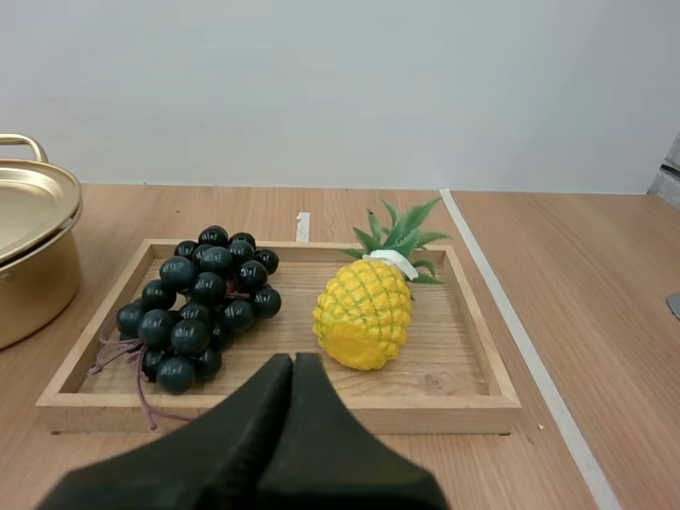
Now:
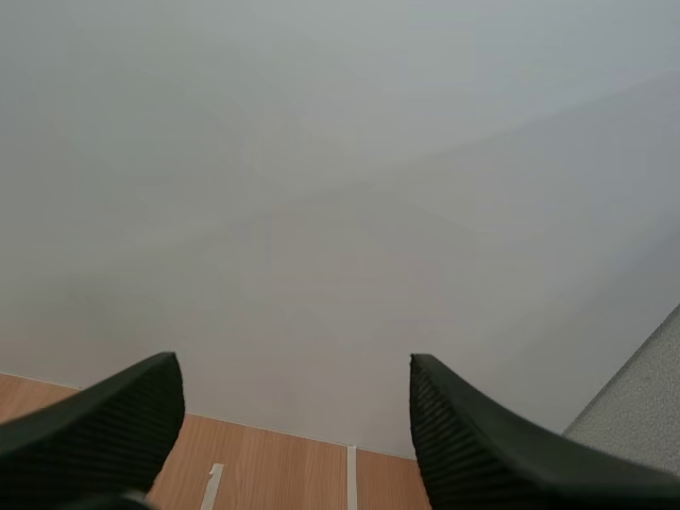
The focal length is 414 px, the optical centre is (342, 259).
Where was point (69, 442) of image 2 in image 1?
on the gripper
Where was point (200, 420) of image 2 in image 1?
[273, 189]
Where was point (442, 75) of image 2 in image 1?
out of view
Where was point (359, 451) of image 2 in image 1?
[453, 191]
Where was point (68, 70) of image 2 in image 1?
out of view
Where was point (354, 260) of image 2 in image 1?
out of view
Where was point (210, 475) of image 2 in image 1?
[298, 219]
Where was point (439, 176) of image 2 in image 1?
out of view
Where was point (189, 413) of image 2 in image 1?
[261, 186]
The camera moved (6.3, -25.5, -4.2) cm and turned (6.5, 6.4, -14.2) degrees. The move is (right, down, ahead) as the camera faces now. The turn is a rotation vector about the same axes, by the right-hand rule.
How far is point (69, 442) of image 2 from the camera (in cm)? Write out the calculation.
In image 1: it moves with the camera, so can't triangulate
Depth by eye ≈ 7.0 cm
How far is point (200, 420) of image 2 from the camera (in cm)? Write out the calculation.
In image 1: (273, 189)
Lens distortion: small
Without the rotation = (273, 189) rotated by (-6.5, -6.4, 14.2) degrees = (240, 215)
Parallax in y = 215 − 420 = -205 px
Pixels from centre = 215 − 259 = -44 px
Depth = (focal length × move down − pixels from centre × move ahead) ÷ parallax = (414 × (-25.5) − (-44) × (-4.2)) ÷ (-205) = (-10557 − 184.8) ÷ (-205) = -10741.8 ÷ (-205) = 52.4 cm
